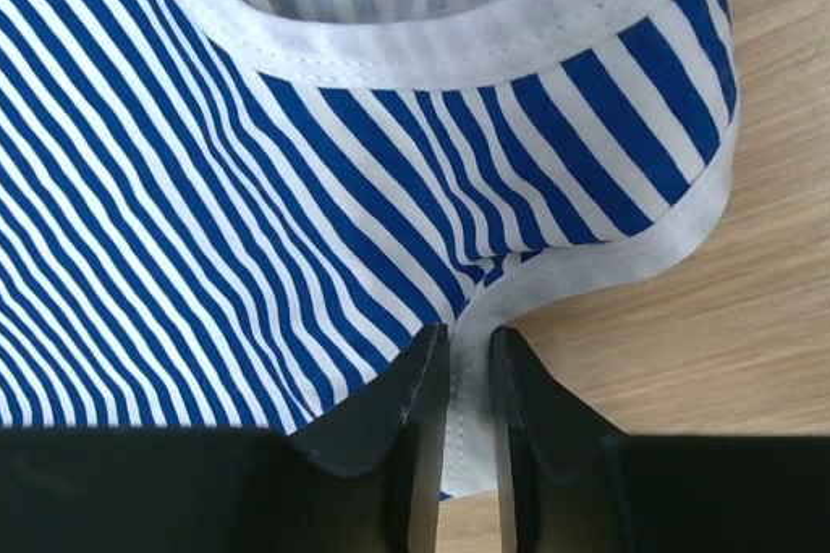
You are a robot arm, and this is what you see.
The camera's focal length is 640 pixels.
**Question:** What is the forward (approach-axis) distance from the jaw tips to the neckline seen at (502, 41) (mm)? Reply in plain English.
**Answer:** About 22 mm, forward only.

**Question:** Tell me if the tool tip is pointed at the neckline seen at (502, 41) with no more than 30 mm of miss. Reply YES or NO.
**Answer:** NO.

